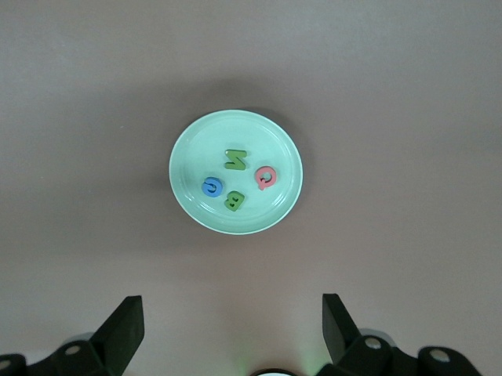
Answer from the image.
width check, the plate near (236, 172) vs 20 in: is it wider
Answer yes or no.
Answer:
no
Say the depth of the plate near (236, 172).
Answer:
approximately 18.6 in
